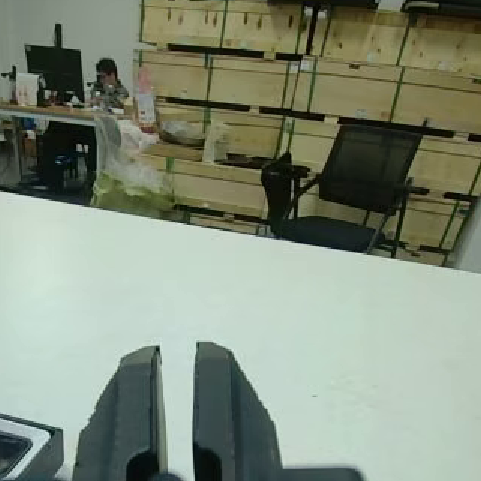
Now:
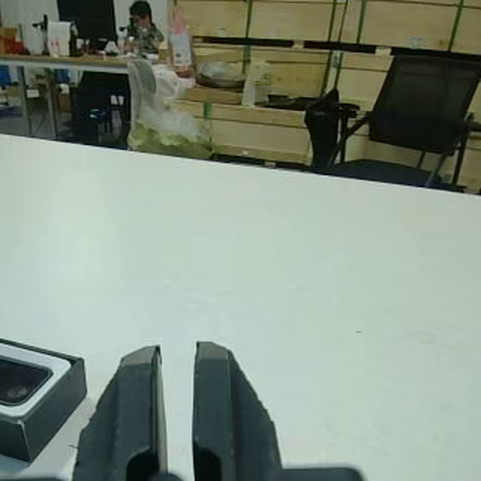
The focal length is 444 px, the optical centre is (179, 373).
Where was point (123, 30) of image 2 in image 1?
[90, 85]
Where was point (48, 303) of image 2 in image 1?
[23, 366]
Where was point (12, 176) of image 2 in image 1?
out of view
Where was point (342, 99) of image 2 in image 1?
[294, 161]
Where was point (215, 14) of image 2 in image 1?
[177, 77]
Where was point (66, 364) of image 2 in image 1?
[46, 435]
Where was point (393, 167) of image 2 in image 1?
[341, 224]
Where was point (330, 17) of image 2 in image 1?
[283, 86]
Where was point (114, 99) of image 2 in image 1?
[80, 147]
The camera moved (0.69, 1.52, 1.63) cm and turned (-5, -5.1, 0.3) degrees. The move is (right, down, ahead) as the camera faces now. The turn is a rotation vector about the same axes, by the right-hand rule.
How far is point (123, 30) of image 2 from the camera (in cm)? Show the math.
Same point in image 1: (90, 85)
Lens distortion: small
Corrected for the turn = (90, 85) rotated by (5, 5.1, -0.3) degrees = (125, 32)
Disparity in x = 125 - 123 = 2 px, too small to triangulate
Depth by eye ≈ 337.8 cm
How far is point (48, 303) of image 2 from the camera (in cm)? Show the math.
Same point in image 1: (23, 366)
Lens distortion: small
Corrected for the turn = (23, 366) rotated by (5, 5.1, -0.3) degrees = (65, 328)
Disparity in y = 328 - 303 = 25 px
Pixels from centre = 328 - 373 = -45 px
Depth = (focal length * move down - pixels from centre * move ahead) / disparity = (444 * 1.52 - (-45) * 1.63) / 25 = (674.88 - (-73.35)) / 25 = 748.23 / 25 = 29.9 cm
